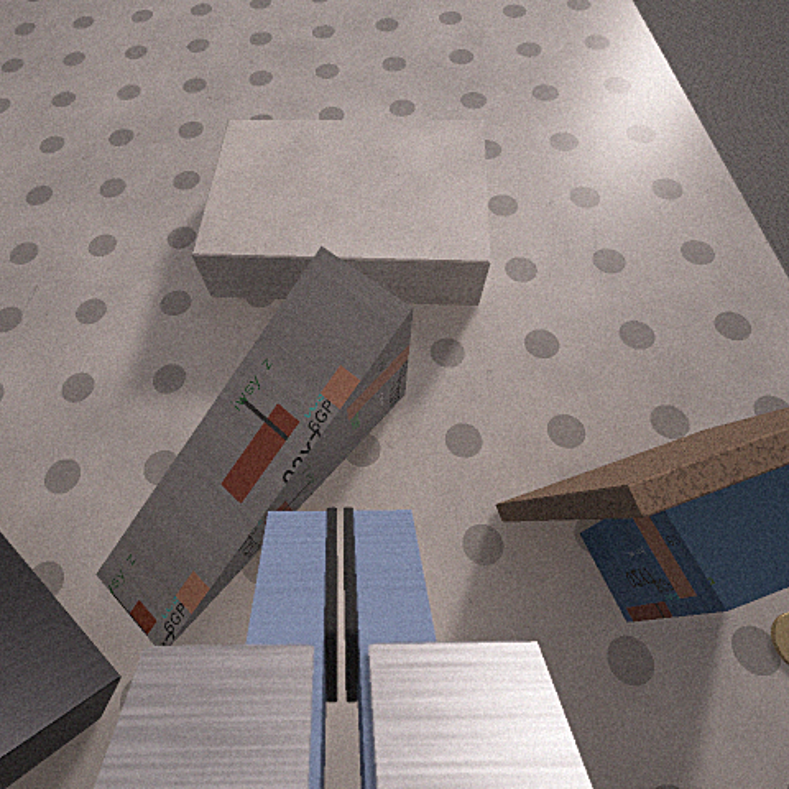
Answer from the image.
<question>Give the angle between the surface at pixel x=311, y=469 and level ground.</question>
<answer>around 90°</answer>
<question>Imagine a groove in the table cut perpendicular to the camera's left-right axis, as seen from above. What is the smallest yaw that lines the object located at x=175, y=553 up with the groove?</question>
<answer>around 37°</answer>
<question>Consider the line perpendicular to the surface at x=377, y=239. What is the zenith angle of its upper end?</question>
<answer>around 0°</answer>
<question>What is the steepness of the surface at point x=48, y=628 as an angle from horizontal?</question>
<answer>around 52°</answer>
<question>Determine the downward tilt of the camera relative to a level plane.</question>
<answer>around 64°</answer>
